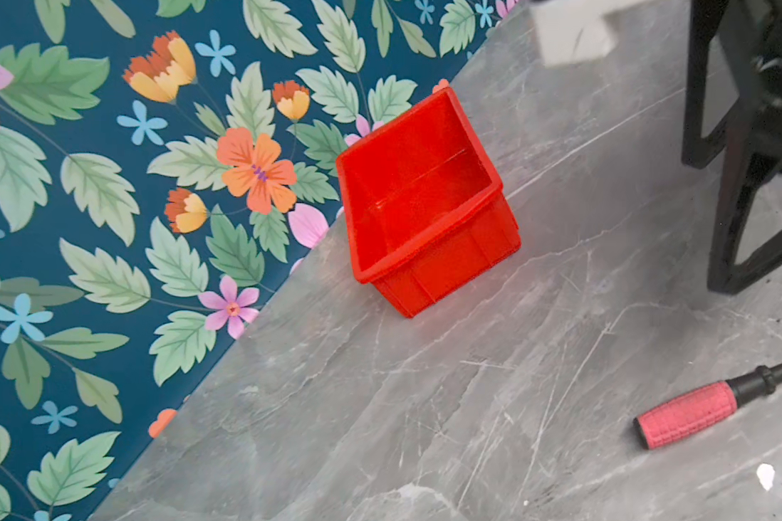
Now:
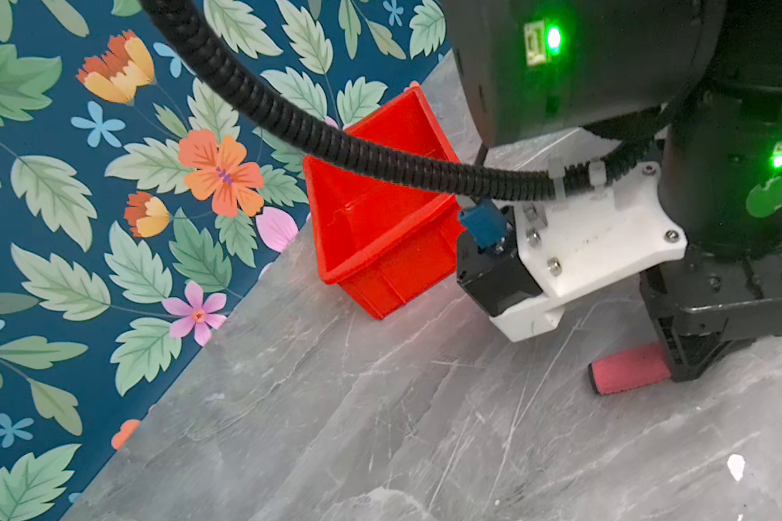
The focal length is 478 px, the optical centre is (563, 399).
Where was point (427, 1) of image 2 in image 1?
out of view
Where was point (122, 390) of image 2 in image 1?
[159, 380]
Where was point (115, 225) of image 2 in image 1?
[156, 221]
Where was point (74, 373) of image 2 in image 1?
[115, 363]
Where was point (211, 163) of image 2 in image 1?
[247, 160]
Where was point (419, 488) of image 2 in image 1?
[449, 486]
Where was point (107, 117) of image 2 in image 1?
[150, 115]
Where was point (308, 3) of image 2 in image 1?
[343, 2]
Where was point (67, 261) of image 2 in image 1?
[111, 255]
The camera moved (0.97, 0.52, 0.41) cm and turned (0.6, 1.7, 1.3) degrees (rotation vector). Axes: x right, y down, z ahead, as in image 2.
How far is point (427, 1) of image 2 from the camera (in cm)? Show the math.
Match in image 1: out of view, so can't triangulate
Depth ≈ 62.4 cm
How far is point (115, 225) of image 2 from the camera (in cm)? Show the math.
Match in image 1: (156, 221)
Lens distortion: small, but non-square pixels can throw off triangulation
Depth ≈ 44.0 cm
